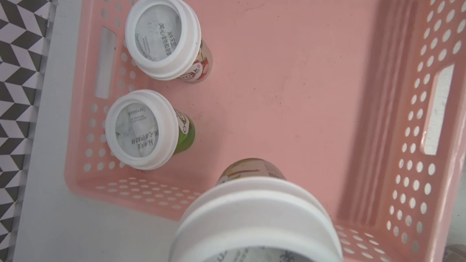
Is the width of the yogurt tub at (150,131) above 20 cm?
A) Yes B) No
B) No
Distance between the yogurt tub at (150,131) and the pink basket at (340,19) please
A) 33.9 cm B) 49.2 cm C) 23.3 cm
C) 23.3 cm
Which has the larger distance to the camera, the yogurt tub at (150,131) or the pink basket?
A) the yogurt tub B) the pink basket
B) the pink basket
